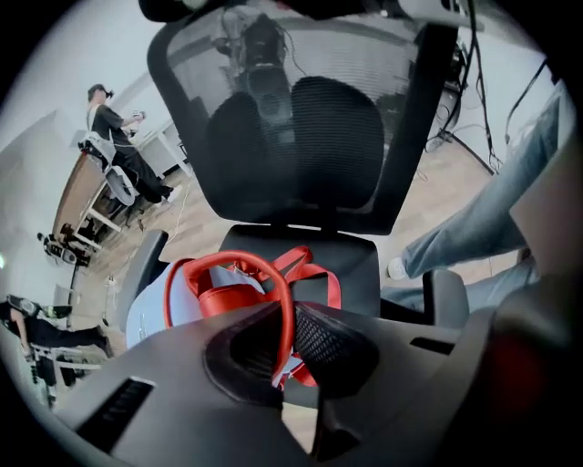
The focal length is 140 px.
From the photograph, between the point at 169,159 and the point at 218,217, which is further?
the point at 169,159

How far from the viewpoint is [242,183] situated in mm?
280

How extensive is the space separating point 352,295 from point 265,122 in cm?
40.3

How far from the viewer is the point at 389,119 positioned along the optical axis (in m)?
0.142

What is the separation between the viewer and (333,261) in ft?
1.184

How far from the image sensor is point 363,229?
314 millimetres

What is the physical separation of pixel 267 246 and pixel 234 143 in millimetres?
286

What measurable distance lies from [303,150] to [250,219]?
0.741 ft

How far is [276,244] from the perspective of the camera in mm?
411

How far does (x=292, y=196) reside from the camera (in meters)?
0.286

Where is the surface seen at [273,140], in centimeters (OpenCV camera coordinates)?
(-2.8, -15.5, 20.5)

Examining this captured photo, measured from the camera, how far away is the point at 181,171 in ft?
5.710

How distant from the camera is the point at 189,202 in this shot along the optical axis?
51.78 inches

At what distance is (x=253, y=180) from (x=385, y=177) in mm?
255

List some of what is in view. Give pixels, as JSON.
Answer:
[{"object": "red handle", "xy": [285, 306]}]

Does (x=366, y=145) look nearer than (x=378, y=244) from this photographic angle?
Yes

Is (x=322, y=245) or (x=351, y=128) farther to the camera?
(x=322, y=245)

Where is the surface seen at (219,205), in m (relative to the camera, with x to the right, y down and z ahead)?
(-0.186, -0.073, 0.338)
